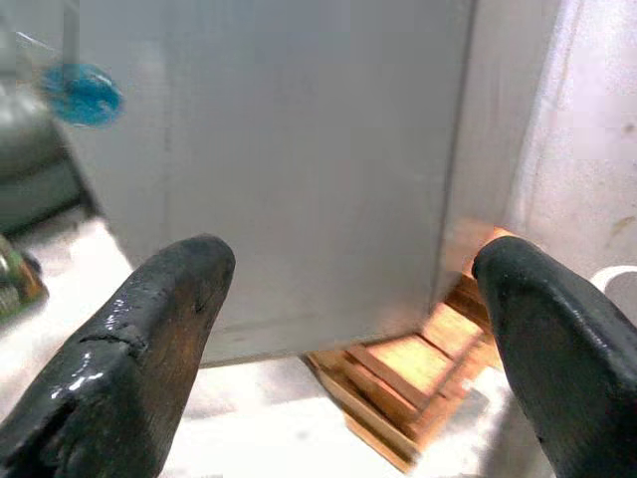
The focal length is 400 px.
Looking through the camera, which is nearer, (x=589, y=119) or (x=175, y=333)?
(x=175, y=333)

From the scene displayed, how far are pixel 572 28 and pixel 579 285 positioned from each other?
78.3 cm

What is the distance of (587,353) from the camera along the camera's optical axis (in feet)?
0.207

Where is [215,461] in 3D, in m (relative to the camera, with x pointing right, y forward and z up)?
(-0.204, 0.797, -0.449)

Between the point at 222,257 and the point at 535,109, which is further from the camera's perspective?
the point at 535,109

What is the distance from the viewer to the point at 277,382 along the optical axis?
91.1 cm

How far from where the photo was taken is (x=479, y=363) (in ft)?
2.802

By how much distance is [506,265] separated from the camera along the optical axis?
0.087m

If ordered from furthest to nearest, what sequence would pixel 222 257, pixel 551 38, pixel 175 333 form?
pixel 551 38 > pixel 222 257 > pixel 175 333

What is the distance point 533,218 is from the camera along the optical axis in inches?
34.90

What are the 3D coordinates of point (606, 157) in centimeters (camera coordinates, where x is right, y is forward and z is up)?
(52.4, 72.3, 14.2)

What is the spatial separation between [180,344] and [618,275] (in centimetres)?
60.7

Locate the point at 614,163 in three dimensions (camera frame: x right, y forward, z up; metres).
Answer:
(0.535, 0.718, 0.130)

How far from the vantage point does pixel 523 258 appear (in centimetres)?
8.4

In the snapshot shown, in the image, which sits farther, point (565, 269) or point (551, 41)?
point (551, 41)

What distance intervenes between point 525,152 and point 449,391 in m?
0.510

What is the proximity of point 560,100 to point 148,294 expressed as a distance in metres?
0.855

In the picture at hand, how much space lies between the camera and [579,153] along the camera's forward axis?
752 mm

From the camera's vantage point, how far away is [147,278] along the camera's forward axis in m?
0.071

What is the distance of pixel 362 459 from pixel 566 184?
2.213ft

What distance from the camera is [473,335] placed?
2.378 feet

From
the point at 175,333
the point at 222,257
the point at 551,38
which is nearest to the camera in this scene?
the point at 175,333
